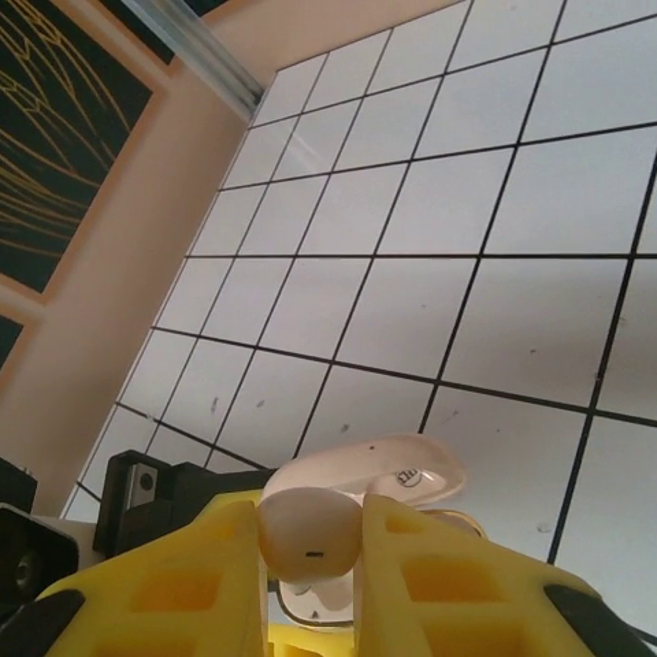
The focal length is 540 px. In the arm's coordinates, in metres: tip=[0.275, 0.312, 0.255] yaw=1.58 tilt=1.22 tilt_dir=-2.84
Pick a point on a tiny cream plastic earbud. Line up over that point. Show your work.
Tiny cream plastic earbud: at (311, 526)
Where the gripper would land: (308, 533)
Offset right in the picture ≈ 0.007 m
Offset up in the picture ≈ -0.002 m
Picture right, in the arm's axes = (cos(yaw), sin(yaw)) = (cos(1.58), sin(1.58)) = (-0.009, 1.000)
Picture up, in the arm's axes = (-sin(yaw), cos(yaw)) = (-1.000, -0.009)
Move = offset right × picture right + offset up × picture up = 0.007 × (-0.009, 1.000) + (-0.002) × (-1.000, -0.009) = (0.002, 0.007) m
Target = tip + move = (0.275, 0.312) + (0.002, 0.007) = (0.277, 0.319) m
Length of the move = √(0.002² + 0.007²) = 0.007 m
Lined up to begin with (within 0.02 m)? 0.007 < 0.02, so yes
